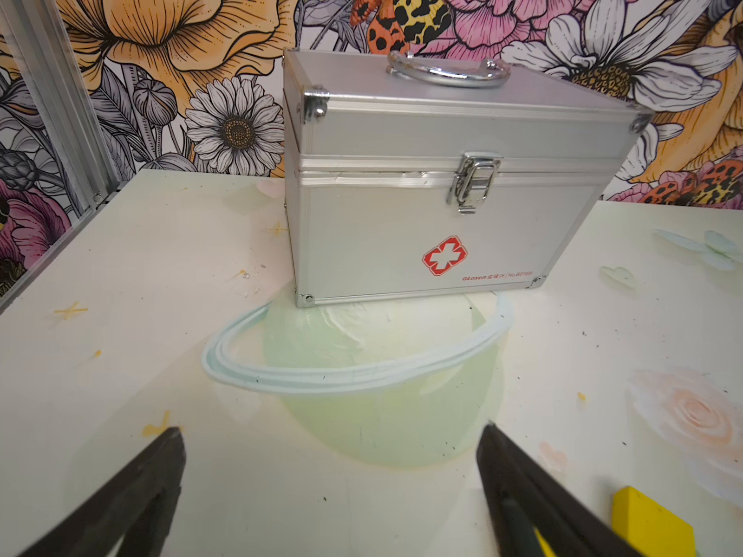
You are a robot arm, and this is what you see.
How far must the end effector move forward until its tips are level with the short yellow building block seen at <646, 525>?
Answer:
Approximately 1.2 inches.
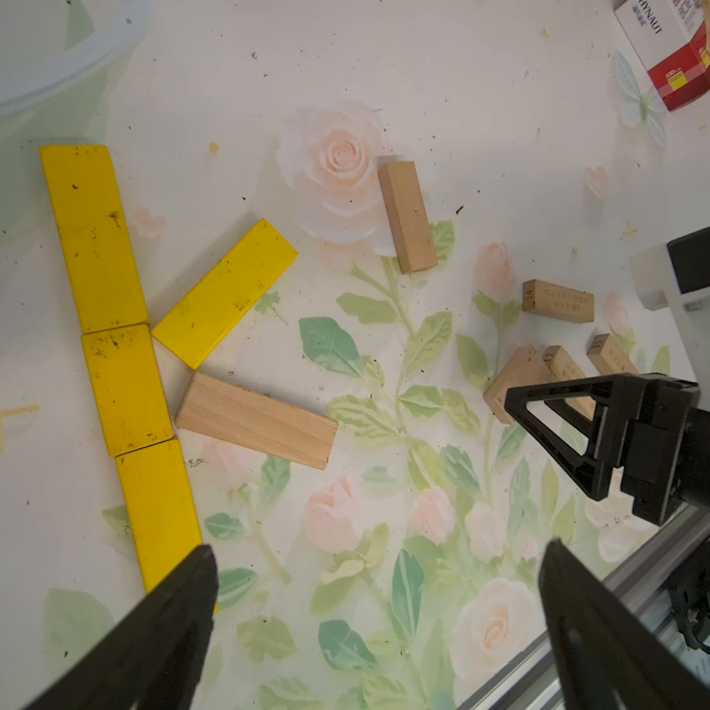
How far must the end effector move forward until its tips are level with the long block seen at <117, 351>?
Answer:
Approximately 4.6 inches.
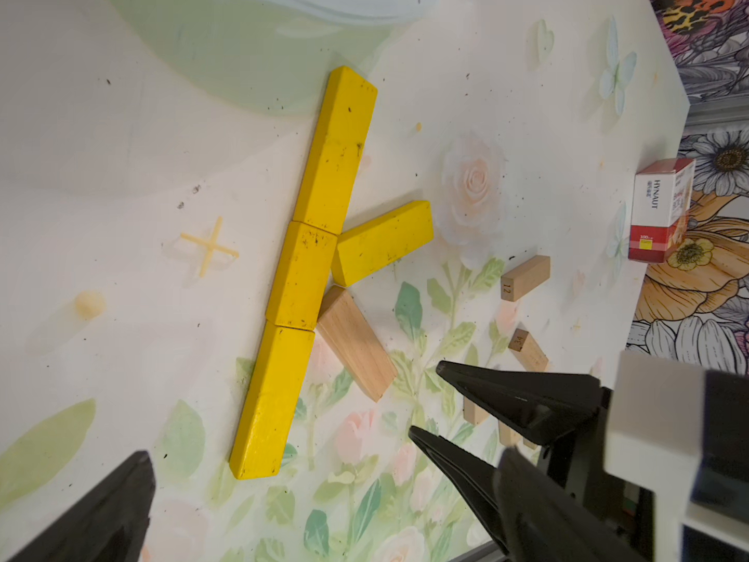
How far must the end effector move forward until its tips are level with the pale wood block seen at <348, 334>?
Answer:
Approximately 5.3 inches.
